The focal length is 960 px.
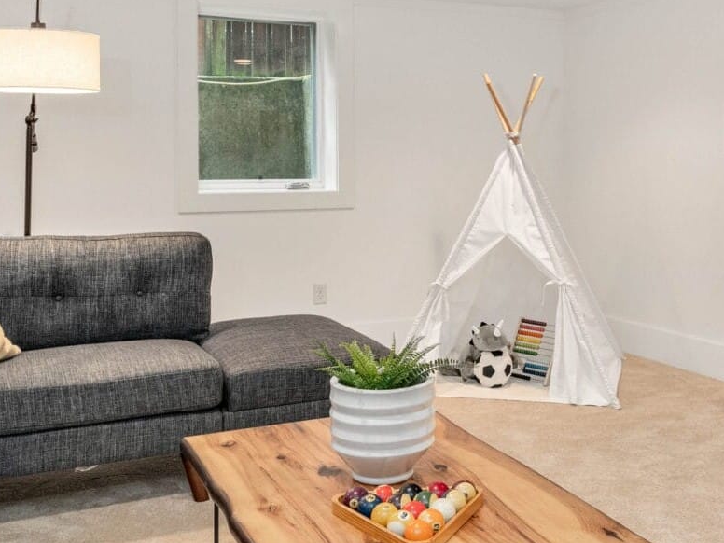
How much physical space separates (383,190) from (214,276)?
3.48ft

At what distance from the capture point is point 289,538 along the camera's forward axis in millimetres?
2032

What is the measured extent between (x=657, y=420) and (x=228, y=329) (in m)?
1.87

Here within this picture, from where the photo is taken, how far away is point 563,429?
162 inches

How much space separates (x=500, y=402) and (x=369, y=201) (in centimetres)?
155

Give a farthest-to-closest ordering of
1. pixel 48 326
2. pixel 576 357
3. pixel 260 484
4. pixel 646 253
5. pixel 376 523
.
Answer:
pixel 646 253 > pixel 576 357 > pixel 48 326 > pixel 260 484 > pixel 376 523

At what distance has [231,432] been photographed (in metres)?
2.87

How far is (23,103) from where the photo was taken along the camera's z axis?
4899 millimetres

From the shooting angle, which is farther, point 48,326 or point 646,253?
point 646,253

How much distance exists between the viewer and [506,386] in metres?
4.86

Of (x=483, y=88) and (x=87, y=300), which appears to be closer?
(x=87, y=300)

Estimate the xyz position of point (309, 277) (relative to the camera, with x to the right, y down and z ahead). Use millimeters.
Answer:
(-278, 23, 5510)

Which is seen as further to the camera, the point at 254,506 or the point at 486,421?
the point at 486,421

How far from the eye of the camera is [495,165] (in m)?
5.02

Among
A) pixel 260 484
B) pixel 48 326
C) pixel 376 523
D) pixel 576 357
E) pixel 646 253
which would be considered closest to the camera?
pixel 376 523

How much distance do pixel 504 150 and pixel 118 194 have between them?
6.60ft

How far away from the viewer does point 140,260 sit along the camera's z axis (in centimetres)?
391

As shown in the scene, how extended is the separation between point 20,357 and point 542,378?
2.53 meters

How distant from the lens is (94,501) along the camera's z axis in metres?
3.55

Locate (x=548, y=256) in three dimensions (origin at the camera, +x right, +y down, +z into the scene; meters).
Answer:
(0.91, -0.07, 4.62)

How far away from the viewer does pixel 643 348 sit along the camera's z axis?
5.39 m

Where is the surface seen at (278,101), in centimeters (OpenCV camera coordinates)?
(-47, -98, 552)

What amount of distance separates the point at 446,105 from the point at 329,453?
3490 millimetres
